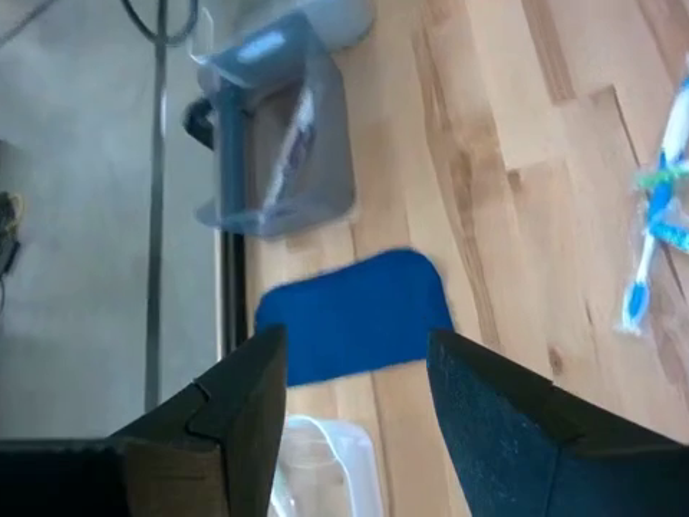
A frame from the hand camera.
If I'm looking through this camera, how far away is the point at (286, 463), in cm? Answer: 41.5 cm
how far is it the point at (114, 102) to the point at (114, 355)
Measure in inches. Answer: 51.1 in
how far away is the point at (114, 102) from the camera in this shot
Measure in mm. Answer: 2297 mm
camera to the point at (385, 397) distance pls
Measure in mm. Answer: 390 mm
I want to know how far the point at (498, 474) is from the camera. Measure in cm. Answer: 7.5 cm
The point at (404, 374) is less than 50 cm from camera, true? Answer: Yes
